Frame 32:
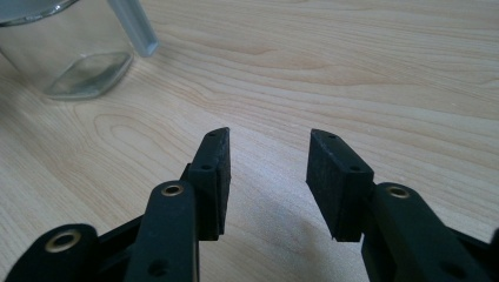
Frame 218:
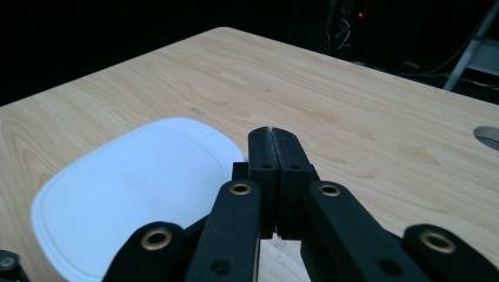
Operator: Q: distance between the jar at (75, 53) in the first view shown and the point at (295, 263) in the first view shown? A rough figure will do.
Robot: approx. 28cm
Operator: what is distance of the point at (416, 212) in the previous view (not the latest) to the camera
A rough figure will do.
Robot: approx. 6cm
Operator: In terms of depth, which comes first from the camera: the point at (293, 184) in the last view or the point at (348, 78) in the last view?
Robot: the point at (293, 184) in the last view
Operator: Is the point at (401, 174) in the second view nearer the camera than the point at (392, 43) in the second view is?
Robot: yes
